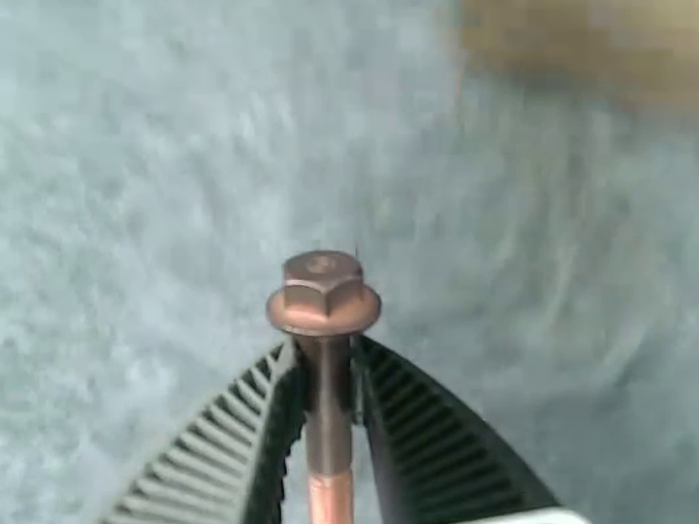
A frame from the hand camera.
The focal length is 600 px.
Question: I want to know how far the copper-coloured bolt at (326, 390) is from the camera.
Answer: 11.6cm.

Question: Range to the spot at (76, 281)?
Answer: 15.6cm.

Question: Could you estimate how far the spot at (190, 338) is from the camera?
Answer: 15.8cm.

